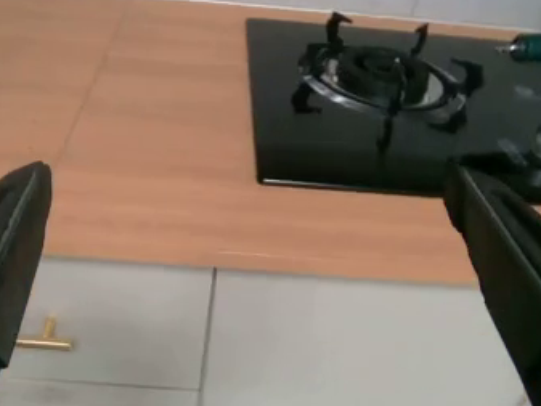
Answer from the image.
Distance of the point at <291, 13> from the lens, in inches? Approx. 35.3 inches
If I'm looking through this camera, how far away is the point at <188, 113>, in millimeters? Approx. 589 millimeters
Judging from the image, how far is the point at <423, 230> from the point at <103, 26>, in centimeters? Approx. 53.4 centimeters
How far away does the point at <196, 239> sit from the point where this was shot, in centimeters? Approx. 43.8 centimeters
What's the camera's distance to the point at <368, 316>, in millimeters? Approx. 523 millimeters
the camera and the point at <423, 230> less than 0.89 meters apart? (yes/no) Yes
